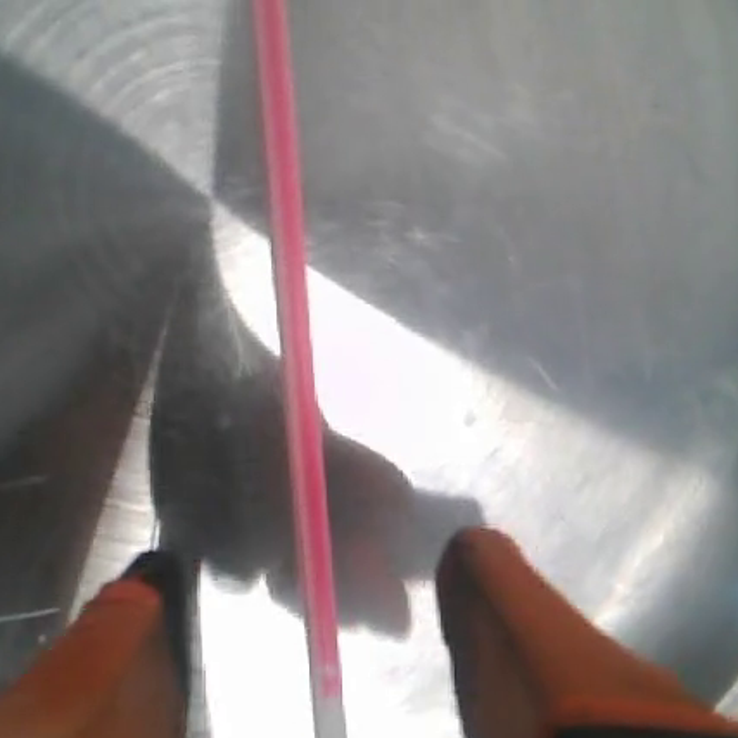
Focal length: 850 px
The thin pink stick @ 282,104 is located 8.4 centimetres from the end effector's fingertips.
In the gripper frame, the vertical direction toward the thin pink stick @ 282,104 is up.
